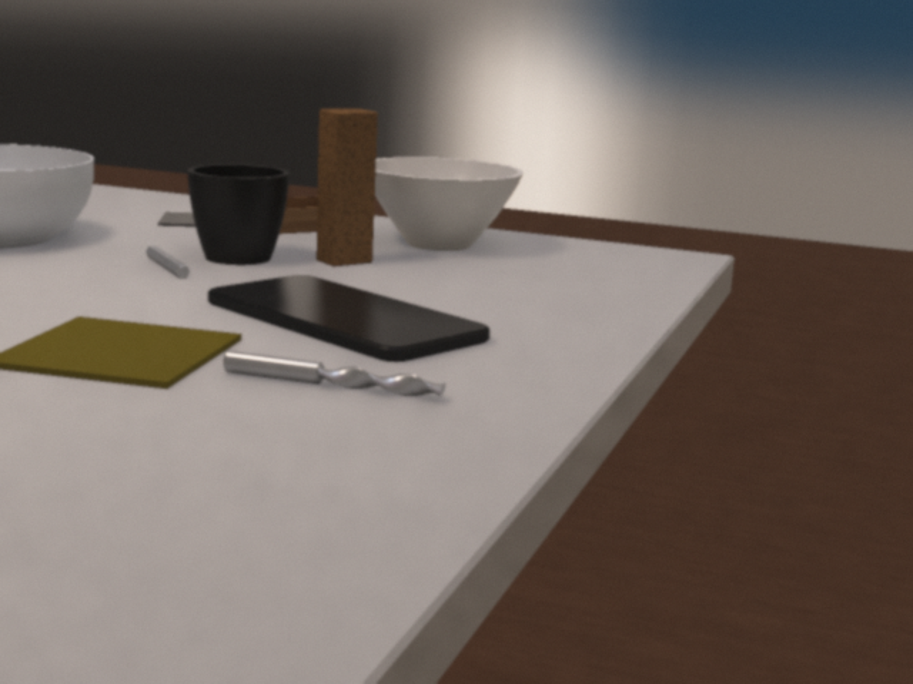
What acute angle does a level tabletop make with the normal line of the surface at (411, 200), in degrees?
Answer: 30 degrees.
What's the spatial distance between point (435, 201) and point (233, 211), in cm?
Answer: 14.4 centimeters.
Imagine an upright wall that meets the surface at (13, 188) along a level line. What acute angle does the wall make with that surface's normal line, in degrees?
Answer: 85 degrees.
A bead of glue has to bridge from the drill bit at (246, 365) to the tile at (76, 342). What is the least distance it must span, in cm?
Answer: 1.4 centimeters.
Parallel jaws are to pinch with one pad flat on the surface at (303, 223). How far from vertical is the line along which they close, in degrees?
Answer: 90 degrees.
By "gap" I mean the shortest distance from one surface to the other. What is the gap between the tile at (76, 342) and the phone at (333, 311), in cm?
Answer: 3.1 centimeters.
